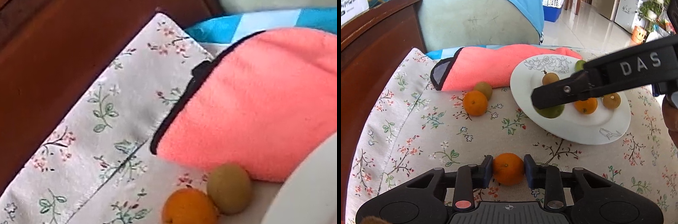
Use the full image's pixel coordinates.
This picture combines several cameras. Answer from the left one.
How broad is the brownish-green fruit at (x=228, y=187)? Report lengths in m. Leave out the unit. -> 0.026
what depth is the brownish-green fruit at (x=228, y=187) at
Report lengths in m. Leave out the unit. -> 0.259
